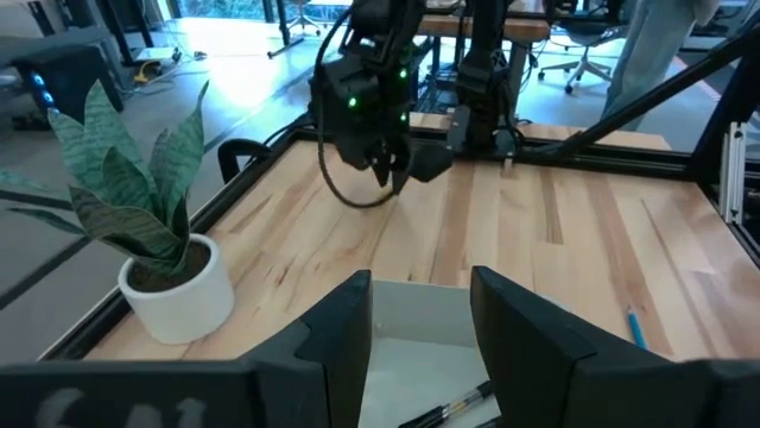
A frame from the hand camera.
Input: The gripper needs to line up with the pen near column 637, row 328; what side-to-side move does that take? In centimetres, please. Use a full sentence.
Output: The horizontal offset in the image from the tool tip to the pen near column 637, row 328 is 26.0 centimetres right.
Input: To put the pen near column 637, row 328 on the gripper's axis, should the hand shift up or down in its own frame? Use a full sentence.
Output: In gripper coordinates, the vertical direction toward the pen near column 637, row 328 is down.
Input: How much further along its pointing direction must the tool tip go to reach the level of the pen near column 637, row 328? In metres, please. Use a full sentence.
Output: The approach-axis offset between the TCP and the pen near column 637, row 328 is 0.248 metres.
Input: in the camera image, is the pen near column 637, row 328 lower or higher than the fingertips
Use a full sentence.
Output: The pen near column 637, row 328 is lower in the camera image.
